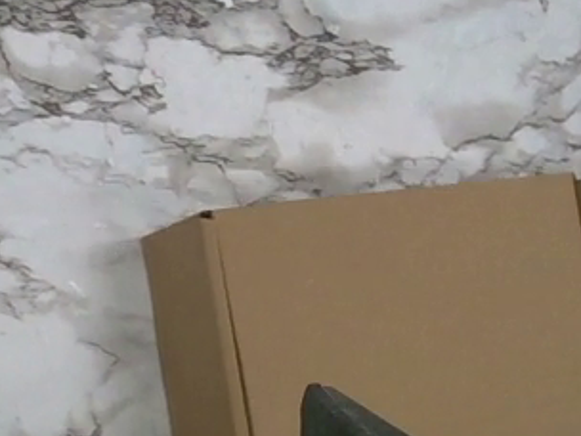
- proximity winner pixel (283,132) vs pixel (33,305): Pixel (33,305).
- pixel (67,39) camera depth: 32 centimeters.
- pixel (568,18) depth (from camera): 47 centimeters.
- 3D dist pixel (568,18) to pixel (463,130): 10 centimeters.
